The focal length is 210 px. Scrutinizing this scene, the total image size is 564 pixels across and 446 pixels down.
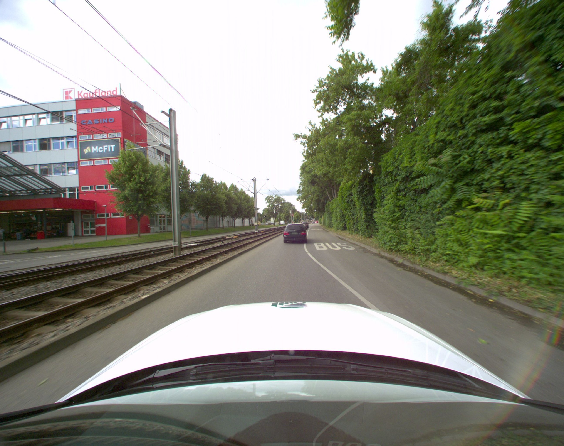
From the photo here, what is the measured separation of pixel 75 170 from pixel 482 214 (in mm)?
50007

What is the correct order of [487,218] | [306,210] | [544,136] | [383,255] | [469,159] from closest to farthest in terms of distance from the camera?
[544,136], [487,218], [469,159], [383,255], [306,210]

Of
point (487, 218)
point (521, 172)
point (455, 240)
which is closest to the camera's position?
point (521, 172)

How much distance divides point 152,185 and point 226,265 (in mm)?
25574

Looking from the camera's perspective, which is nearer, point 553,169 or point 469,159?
point 553,169

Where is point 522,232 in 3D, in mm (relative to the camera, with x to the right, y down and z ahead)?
(4341, 191, 3864)

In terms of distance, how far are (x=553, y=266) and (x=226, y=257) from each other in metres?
8.50

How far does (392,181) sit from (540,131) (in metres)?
5.82

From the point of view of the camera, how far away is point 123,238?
26811 millimetres

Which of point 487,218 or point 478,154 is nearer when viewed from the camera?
point 487,218

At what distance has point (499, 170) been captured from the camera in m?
4.22

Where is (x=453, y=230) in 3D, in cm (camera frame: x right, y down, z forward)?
(434, 23, 547)

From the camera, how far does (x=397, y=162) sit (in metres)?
7.99

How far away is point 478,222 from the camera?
457 cm

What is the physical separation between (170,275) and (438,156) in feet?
26.2

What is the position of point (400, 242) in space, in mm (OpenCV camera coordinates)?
(4452, 811, 8183)

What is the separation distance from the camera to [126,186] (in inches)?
1007

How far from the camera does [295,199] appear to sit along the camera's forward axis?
6601cm

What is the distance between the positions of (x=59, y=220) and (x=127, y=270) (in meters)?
38.5

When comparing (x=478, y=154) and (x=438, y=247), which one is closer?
(x=478, y=154)

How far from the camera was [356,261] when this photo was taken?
7.94 meters

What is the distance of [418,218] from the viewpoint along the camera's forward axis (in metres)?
7.22

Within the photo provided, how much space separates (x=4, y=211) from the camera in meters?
29.2
